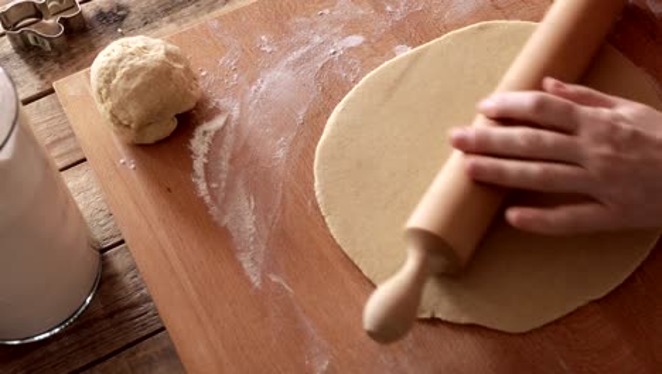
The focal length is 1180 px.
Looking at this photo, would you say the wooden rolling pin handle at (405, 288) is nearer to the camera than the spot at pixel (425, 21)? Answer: Yes
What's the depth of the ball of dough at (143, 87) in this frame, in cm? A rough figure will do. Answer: 85cm
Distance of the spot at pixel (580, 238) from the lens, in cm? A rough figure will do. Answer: 80cm
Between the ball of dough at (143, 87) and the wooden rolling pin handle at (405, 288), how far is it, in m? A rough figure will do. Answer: 0.26m
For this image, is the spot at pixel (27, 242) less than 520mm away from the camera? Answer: No
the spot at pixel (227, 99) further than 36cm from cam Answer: Yes
